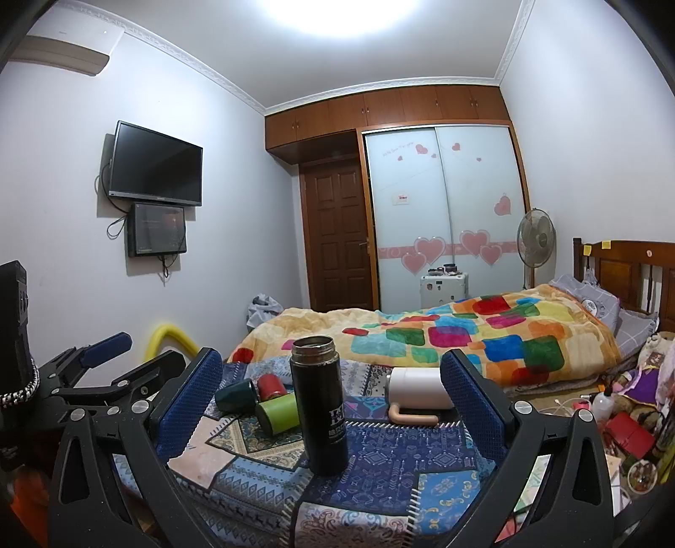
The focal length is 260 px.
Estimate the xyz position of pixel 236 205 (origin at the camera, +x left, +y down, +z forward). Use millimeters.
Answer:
(795, -636, 2077)

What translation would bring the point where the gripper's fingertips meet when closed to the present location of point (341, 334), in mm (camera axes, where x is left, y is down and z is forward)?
(-42, 159, 786)

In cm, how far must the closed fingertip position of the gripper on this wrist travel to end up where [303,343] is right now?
20.0

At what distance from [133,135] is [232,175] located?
108.0 cm

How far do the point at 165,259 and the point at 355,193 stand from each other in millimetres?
2218

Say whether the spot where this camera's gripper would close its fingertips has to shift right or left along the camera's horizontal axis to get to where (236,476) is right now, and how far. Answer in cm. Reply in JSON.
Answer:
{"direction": "left", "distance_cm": 14.1}

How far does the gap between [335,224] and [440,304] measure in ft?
5.460

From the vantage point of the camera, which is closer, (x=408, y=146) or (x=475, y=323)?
(x=475, y=323)

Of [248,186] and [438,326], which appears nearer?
[438,326]

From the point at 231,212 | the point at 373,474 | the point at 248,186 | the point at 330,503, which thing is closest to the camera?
the point at 330,503

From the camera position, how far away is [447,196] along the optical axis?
206.9 cm

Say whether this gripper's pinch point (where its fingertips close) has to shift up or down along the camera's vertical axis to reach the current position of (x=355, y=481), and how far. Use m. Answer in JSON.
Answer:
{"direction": "down", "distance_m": 0.244}

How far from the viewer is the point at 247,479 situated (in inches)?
11.35

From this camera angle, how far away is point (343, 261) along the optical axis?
3.072 metres

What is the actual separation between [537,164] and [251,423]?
2.454m

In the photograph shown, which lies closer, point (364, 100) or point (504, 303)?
point (504, 303)

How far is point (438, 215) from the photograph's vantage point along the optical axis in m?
2.123

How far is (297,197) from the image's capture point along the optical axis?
314.4 centimetres

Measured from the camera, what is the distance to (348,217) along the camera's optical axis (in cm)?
299.1

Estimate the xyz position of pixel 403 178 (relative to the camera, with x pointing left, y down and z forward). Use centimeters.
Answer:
(-66.5, -92.4, 218.3)

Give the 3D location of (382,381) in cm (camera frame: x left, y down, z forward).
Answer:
(-15.5, 30.0, 71.7)

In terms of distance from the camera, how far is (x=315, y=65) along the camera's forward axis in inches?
67.55

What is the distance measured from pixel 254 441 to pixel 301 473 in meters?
0.125

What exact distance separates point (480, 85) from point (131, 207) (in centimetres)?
307.1

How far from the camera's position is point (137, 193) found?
1.055 m

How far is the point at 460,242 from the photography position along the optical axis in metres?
2.077

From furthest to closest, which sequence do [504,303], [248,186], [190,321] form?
[248,186] > [190,321] > [504,303]
